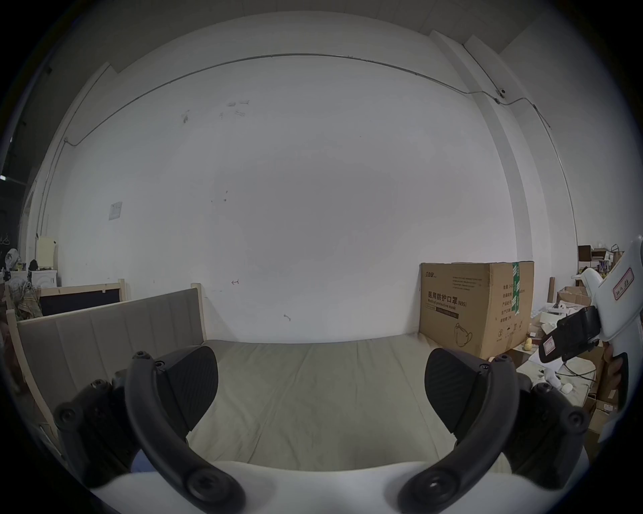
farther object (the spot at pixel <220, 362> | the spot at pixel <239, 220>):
spot at pixel <239, 220>
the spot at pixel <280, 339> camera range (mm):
1154
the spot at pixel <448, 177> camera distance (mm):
1278
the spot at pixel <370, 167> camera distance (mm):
1236
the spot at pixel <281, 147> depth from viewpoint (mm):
1196
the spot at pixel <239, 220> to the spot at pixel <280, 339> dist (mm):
825
